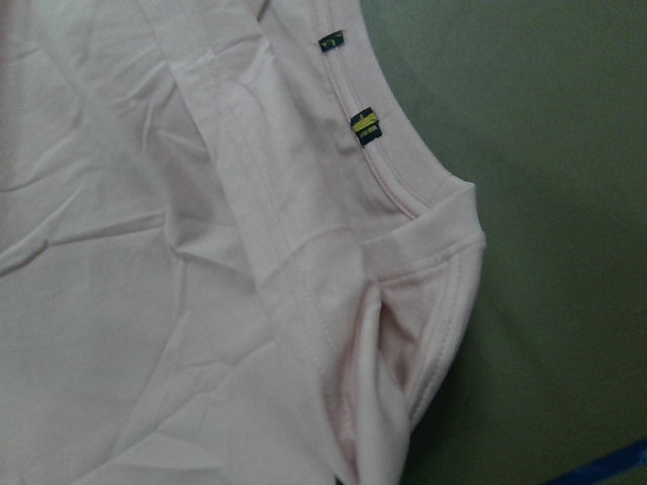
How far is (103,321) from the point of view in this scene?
269 mm

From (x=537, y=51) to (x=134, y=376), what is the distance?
27.9cm

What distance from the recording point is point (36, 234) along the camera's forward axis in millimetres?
276

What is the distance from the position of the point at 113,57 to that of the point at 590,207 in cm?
27.9

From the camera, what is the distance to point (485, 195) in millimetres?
239

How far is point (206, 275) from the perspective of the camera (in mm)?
260

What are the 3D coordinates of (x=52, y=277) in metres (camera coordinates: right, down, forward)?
(-0.160, 0.021, 0.275)

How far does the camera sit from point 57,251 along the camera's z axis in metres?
0.275

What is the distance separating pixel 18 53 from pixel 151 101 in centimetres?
9.6

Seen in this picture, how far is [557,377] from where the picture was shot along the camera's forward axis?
0.227m

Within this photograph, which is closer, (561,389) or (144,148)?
(561,389)

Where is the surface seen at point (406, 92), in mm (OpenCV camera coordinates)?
(44, -79, 249)

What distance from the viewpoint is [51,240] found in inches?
10.83

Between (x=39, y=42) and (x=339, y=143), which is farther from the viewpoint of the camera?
(x=39, y=42)

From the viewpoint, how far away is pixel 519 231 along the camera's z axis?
23.5 cm

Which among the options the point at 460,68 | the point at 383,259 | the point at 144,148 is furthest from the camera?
the point at 144,148

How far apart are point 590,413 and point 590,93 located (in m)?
0.158

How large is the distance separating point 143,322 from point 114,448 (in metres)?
0.071

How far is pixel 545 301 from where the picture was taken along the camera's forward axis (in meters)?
0.230

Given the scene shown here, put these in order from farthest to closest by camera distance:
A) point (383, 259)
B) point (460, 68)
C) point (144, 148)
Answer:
point (144, 148) → point (460, 68) → point (383, 259)

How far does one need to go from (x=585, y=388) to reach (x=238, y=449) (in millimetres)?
176

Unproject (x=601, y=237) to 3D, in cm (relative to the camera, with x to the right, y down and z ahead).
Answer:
(13.5, -0.1, 22.9)

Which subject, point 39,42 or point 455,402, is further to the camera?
point 39,42
